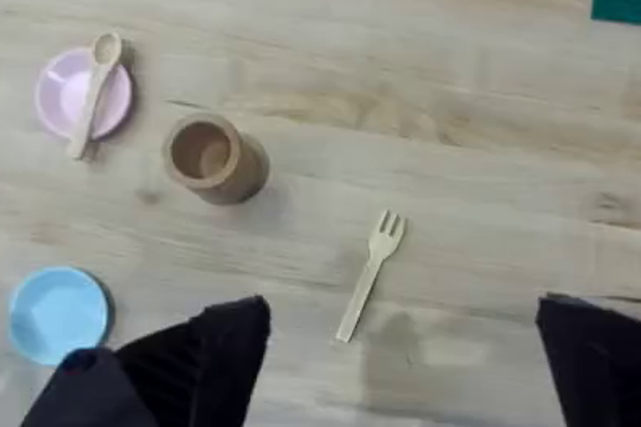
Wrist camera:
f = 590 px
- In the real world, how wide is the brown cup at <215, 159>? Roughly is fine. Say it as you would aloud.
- fifty-five millimetres
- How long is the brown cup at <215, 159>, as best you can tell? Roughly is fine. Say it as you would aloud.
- seventy-seven millimetres
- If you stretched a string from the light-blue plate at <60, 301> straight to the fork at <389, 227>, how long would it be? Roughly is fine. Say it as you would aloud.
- two hundred seventy-three millimetres
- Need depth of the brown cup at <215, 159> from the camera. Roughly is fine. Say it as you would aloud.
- four hundred seventy-two millimetres
